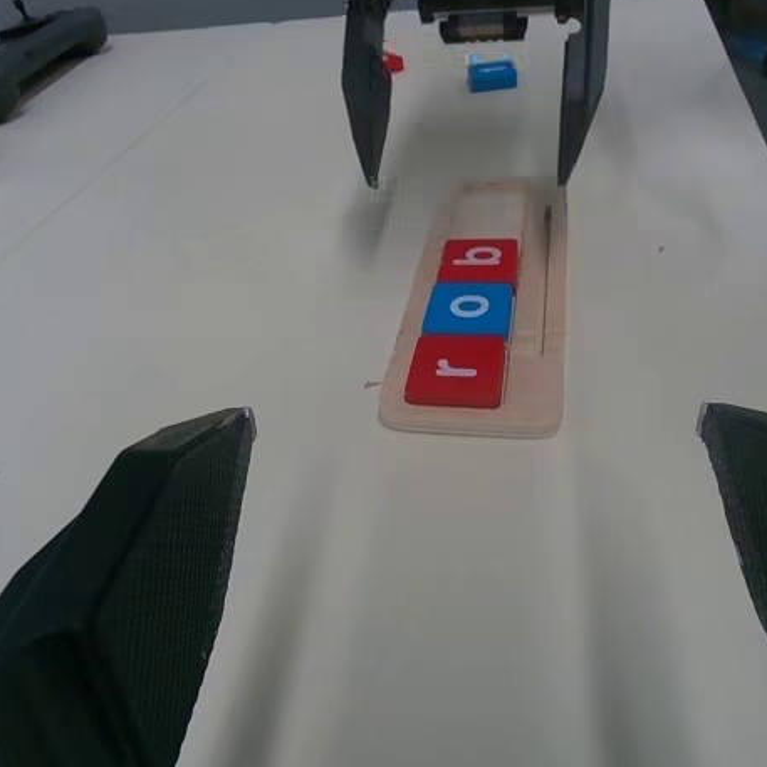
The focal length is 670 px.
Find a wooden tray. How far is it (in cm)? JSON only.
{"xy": [507, 208], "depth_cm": 30.5}
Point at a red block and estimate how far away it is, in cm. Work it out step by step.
Location: (459, 371)
Edge pixels: (409, 369), (505, 373)
Size in the image = √((505 − 409)² + (373 − 369)²) = 96 px
Real size ≈ 3.2 cm
Distance from the camera = focal length × real size / size in the image = 670 × 3.2 / 96 = 22.3 cm
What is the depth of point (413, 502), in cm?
19.2
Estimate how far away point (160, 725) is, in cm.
6.9
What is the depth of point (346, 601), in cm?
17.1
